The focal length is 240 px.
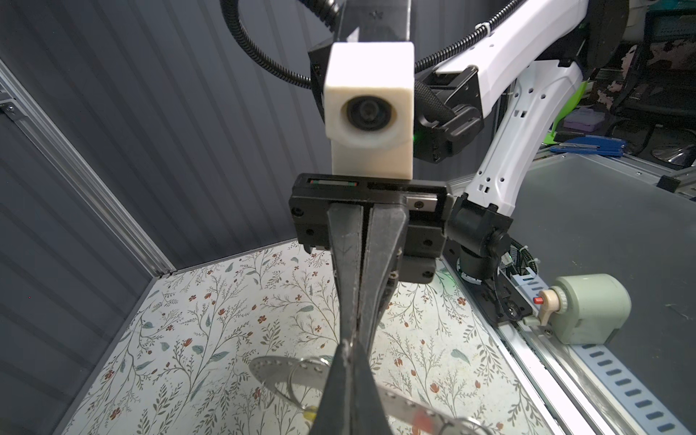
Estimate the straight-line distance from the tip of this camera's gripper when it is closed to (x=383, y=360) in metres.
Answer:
0.331

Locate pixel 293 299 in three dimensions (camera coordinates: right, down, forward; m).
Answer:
(-0.114, 0.159, 0.510)

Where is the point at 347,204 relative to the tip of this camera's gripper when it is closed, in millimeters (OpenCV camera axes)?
(0, -58, 48)

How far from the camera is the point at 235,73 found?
19.80 inches

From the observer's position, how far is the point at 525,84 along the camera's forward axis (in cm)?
33.3

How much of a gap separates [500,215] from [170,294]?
72.4 centimetres

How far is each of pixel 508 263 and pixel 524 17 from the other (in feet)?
1.223

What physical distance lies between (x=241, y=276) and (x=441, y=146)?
0.548 meters

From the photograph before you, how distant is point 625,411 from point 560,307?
11.5cm

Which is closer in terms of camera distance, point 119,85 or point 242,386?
point 242,386

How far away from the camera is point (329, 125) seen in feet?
0.348

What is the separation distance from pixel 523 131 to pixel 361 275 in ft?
1.125

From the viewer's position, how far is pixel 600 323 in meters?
0.308

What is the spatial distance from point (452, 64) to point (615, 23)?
0.209 meters

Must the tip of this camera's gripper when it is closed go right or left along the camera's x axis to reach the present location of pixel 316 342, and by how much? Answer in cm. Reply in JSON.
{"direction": "left", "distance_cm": 5.5}

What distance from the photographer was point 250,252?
0.664 metres

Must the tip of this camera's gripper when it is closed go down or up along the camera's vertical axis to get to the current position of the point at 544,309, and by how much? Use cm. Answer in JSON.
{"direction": "down", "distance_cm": 6.6}

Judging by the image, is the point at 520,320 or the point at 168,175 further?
the point at 168,175

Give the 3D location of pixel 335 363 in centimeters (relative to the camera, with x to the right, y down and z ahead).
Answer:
(-0.4, 4.5, 8.1)

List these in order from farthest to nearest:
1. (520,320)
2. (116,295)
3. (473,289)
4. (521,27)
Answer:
1. (116,295)
2. (473,289)
3. (520,320)
4. (521,27)

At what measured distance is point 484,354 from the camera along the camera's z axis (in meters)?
0.357

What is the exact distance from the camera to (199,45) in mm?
473

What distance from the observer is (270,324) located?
47.6 cm

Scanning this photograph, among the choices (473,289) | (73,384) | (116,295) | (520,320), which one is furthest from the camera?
(116,295)

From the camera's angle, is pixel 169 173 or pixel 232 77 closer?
pixel 232 77

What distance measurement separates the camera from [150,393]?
0.418 m

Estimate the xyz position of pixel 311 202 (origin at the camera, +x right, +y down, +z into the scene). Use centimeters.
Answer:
(-2.2, -0.8, 14.7)
